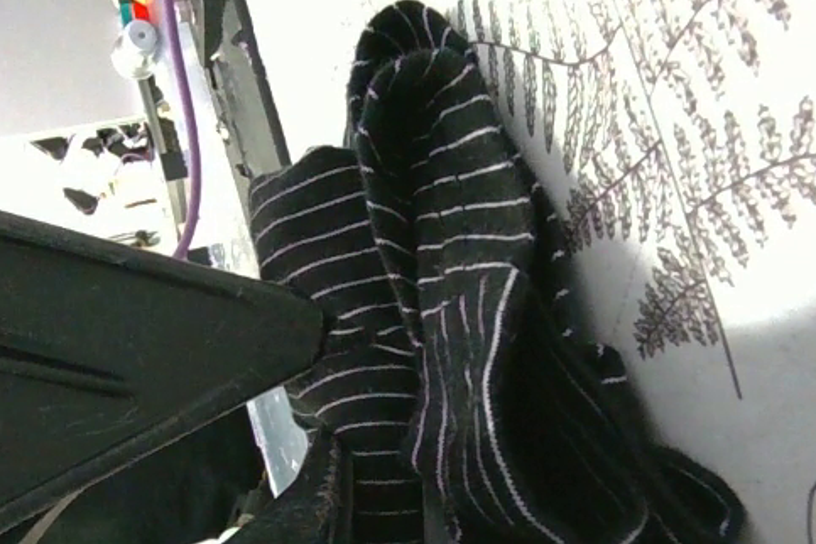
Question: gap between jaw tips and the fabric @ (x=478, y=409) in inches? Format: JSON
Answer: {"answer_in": 2.2}

